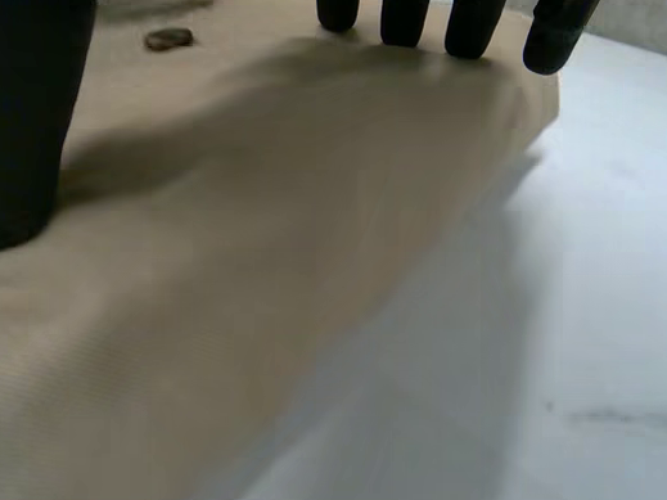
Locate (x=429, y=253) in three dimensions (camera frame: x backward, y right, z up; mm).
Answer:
(-180, 34, -1)

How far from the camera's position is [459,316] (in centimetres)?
15.8

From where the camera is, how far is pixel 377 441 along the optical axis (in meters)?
0.121

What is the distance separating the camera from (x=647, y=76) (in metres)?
0.425

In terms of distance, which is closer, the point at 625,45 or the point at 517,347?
the point at 517,347

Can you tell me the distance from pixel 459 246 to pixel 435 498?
95 mm

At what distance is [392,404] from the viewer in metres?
0.130

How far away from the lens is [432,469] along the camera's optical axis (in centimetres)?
11.8

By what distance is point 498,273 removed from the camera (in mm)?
178

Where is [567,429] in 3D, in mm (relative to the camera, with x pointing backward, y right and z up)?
(-132, 59, -46)

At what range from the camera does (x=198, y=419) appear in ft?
0.280

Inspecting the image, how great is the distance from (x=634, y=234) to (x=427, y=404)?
0.136 meters

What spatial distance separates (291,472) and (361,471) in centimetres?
1.6

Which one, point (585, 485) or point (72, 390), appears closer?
point (72, 390)

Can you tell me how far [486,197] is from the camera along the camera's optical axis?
21.6 cm

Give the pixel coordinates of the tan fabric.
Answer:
(228,296)

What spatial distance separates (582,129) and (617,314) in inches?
6.35

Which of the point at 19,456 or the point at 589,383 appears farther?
the point at 589,383
